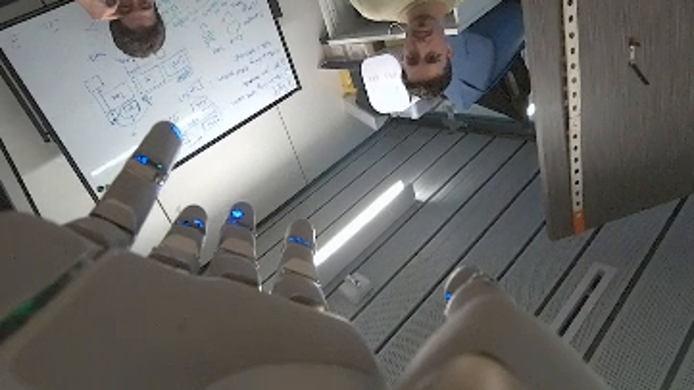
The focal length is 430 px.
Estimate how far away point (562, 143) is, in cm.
162.3
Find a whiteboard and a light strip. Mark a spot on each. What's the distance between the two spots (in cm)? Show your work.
Whiteboard: at (218, 75), depth ~ 211.5 cm
Light strip: at (389, 196), depth ~ 229.4 cm
Gap in the image plane ~ 104.4 cm
Depth gap = 229.4 - 211.5 = 17.9 cm
Total distance = sqrt(gap in the image plane**2 + depth gap**2) = sqrt(104.4**2 + 17.9**2) = 105.9 cm
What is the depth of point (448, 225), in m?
2.155
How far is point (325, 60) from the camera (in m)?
2.722
